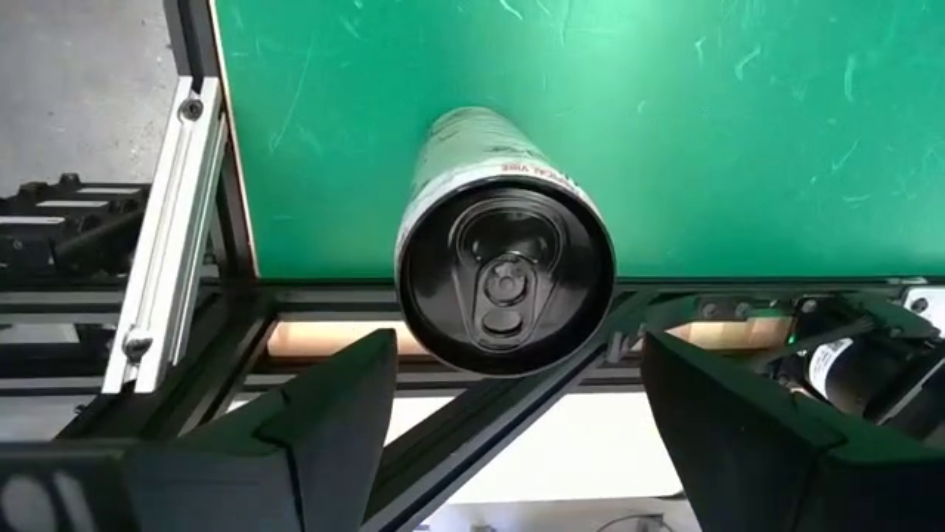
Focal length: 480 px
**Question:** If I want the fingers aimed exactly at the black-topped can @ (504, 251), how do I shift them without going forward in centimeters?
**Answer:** Left 0.4 cm, then up 1.9 cm.

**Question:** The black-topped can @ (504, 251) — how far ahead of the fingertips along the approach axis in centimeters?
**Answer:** Roughly 1.2 cm.

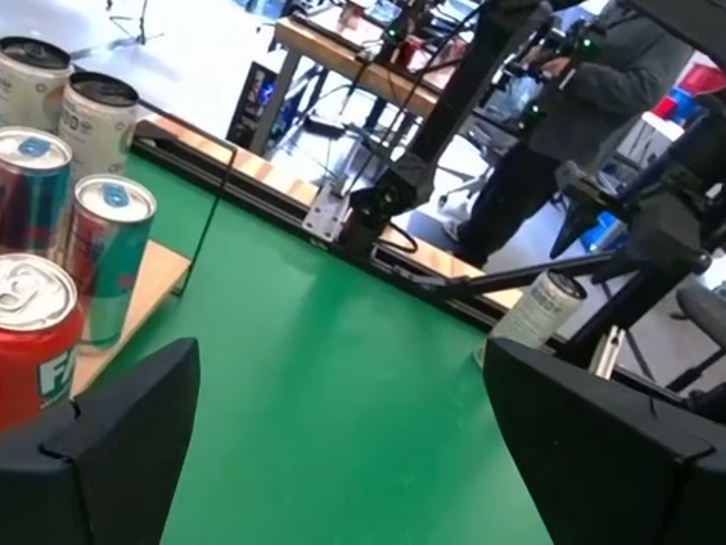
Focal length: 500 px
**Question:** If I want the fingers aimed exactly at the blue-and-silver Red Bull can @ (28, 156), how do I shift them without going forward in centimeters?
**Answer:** Left 19.1 cm, then up 1.7 cm.

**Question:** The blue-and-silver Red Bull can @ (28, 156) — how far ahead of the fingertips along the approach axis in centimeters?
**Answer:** Roughly 23.9 cm.

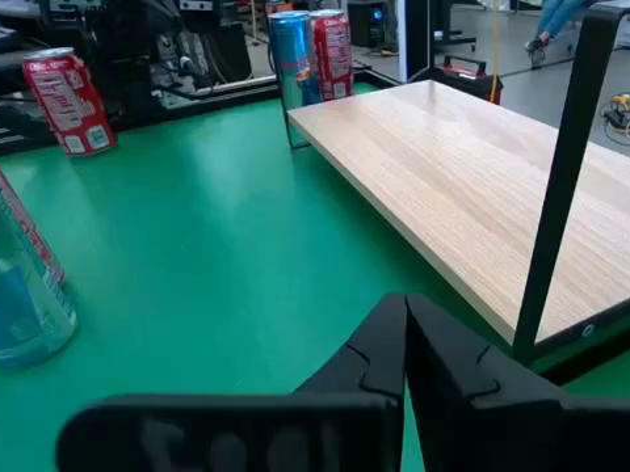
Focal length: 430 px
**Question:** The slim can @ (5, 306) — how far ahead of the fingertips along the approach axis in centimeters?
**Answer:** Roughly 11.7 cm.

